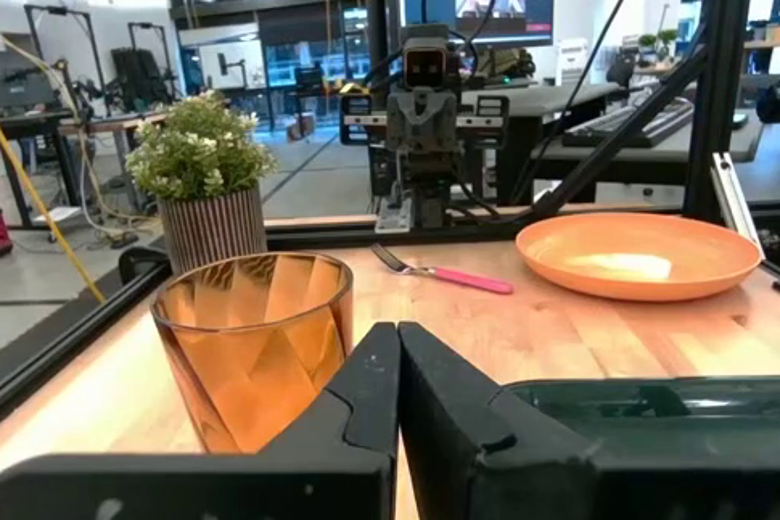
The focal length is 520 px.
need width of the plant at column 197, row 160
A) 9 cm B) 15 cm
B
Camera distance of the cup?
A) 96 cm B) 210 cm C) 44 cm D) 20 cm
D
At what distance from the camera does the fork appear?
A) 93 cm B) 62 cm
B
